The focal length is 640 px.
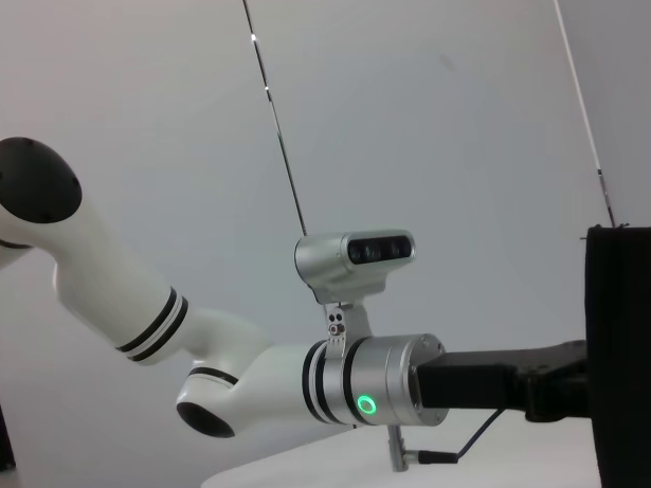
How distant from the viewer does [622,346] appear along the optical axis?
0.337 meters

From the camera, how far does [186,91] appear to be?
0.808 m

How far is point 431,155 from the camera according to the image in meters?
0.833

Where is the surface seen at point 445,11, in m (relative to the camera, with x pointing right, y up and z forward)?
(0.156, 0.303, 0.837)

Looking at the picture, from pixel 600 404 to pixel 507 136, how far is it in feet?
1.826

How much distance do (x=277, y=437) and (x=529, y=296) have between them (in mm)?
373

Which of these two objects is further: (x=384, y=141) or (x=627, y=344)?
(x=384, y=141)

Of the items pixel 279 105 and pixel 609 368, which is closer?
pixel 609 368

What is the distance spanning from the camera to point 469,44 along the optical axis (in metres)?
0.839

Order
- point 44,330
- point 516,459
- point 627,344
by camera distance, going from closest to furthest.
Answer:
point 627,344
point 516,459
point 44,330

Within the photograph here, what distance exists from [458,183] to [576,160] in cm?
16.1

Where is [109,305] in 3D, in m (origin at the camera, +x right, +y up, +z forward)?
(-0.152, -0.043, 0.454)

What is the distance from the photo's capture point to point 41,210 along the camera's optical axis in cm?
41.6

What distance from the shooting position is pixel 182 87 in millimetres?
808

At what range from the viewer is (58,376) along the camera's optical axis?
78.2 centimetres

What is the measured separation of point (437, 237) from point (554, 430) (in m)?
0.282

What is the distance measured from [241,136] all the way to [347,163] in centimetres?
13.9

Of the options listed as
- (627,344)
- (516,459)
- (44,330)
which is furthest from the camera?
(44,330)

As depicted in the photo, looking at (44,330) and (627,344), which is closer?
(627,344)

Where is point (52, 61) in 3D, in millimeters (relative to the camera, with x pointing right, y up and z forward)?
(-333, 223, 793)

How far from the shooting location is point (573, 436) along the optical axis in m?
0.622

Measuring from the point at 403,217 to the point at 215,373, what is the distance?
1.318 ft

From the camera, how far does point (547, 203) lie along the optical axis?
846mm
